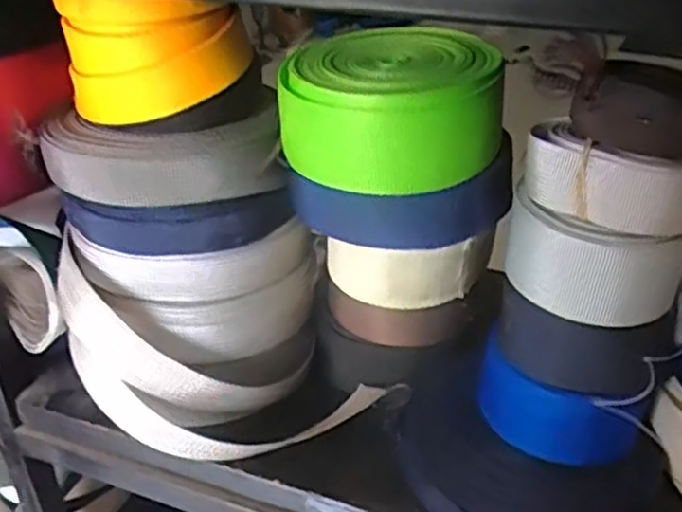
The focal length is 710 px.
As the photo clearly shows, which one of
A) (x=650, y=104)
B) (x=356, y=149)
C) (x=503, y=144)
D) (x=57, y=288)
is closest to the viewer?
(x=650, y=104)

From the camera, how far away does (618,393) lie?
309mm

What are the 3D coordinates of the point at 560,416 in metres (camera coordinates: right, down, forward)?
(0.104, 0.076, 0.338)

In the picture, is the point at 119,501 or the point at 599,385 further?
the point at 119,501

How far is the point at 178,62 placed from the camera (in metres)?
0.328

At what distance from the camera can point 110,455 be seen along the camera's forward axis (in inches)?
15.00

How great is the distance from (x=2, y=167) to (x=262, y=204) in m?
0.146

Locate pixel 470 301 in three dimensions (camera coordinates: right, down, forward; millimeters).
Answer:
(66, 23, 363)

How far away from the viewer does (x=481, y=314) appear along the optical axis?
1.180ft

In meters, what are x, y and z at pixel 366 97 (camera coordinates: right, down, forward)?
(0.010, -0.063, 0.284)

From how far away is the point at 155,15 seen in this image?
12.38 inches

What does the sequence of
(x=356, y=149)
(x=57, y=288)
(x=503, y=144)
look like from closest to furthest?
1. (x=356, y=149)
2. (x=503, y=144)
3. (x=57, y=288)

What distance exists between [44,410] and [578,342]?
0.936 feet

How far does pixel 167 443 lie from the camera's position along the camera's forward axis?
1.149 ft

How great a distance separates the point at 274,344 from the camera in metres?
0.378

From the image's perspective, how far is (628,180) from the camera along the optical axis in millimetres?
273

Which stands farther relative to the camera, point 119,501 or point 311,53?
point 119,501

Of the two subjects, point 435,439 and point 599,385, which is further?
point 435,439

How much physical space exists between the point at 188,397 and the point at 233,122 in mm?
138

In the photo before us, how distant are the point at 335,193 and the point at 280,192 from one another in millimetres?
45

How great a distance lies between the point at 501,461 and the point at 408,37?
0.205 metres

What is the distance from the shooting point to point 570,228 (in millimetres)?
286

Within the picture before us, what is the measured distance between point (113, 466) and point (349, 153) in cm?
22.0
